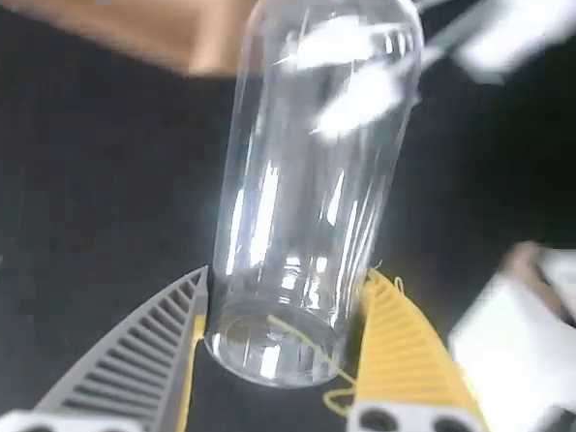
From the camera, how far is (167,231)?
0.901 feet

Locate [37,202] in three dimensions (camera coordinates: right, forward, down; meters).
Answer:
(-0.183, 0.316, -0.010)

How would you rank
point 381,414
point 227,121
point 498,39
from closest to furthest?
1. point 381,414
2. point 498,39
3. point 227,121

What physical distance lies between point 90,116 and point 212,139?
0.298 ft

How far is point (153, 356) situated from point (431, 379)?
58 millimetres

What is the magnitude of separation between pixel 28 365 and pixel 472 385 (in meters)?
0.342

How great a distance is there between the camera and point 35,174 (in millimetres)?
310

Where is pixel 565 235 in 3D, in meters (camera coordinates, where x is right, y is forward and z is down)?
(0.121, 0.197, 0.009)

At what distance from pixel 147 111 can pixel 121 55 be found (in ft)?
0.118

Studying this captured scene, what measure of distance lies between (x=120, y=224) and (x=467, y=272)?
0.694ft

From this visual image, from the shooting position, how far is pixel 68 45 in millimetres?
272

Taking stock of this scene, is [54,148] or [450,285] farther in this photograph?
[54,148]

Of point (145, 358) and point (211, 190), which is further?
point (211, 190)

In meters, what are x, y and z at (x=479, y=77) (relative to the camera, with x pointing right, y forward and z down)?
(0.083, 0.195, -0.060)

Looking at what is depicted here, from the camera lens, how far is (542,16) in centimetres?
18.1

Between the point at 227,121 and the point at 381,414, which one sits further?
the point at 227,121

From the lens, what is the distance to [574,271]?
196 mm

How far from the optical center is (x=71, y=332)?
33.2 cm

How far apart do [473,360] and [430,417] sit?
0.539 feet

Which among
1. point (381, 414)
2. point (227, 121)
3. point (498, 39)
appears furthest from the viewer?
point (227, 121)

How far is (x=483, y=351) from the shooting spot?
0.220 metres

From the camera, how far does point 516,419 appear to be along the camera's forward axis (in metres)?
0.220

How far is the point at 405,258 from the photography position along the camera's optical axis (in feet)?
0.738
